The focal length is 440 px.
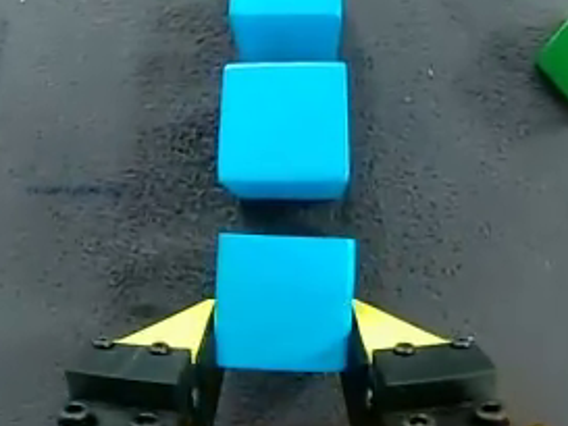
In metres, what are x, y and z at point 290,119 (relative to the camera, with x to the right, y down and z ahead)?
(0.001, -0.022, 0.100)

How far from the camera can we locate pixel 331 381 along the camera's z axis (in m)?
0.121

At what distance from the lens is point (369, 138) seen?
0.129 meters

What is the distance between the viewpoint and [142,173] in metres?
0.132

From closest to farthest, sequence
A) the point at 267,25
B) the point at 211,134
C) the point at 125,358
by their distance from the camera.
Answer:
the point at 125,358
the point at 267,25
the point at 211,134

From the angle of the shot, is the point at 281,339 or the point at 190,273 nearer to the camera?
the point at 281,339

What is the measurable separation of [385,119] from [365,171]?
18mm

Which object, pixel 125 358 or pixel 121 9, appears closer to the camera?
pixel 125 358

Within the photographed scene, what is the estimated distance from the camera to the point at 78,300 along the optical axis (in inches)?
5.04

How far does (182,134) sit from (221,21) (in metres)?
0.041

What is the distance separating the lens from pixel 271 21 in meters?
0.107

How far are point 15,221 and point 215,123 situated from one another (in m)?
0.079

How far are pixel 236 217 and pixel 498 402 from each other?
0.087 meters

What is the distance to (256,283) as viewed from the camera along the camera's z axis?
0.307 feet

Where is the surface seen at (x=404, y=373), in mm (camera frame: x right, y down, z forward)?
(22, 30, 75)

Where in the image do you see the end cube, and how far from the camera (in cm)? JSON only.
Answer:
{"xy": [286, 302], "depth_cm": 9.3}

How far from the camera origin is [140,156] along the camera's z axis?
5.21 inches

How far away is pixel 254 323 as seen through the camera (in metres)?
0.093
